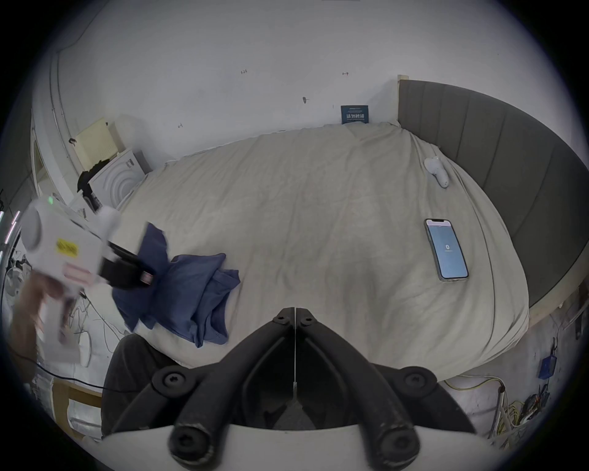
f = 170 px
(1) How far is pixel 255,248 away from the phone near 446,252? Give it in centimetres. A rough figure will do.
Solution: Approximately 39 centimetres.
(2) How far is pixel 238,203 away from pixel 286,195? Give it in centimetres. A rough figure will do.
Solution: Approximately 14 centimetres.
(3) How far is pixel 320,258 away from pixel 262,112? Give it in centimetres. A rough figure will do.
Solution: Approximately 110 centimetres.
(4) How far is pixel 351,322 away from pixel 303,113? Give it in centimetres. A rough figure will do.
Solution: Approximately 116 centimetres.
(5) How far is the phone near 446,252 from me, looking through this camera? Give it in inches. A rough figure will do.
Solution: Approximately 10 inches.
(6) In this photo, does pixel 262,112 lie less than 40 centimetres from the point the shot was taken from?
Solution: No.
